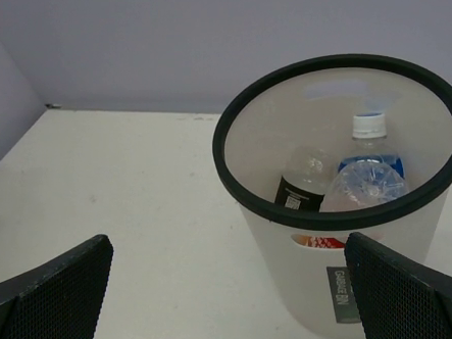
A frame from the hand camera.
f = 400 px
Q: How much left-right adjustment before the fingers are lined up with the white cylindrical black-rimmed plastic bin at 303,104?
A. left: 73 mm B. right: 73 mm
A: B. right: 73 mm
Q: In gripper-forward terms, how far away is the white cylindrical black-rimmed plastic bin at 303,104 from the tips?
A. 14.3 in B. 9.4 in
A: B. 9.4 in
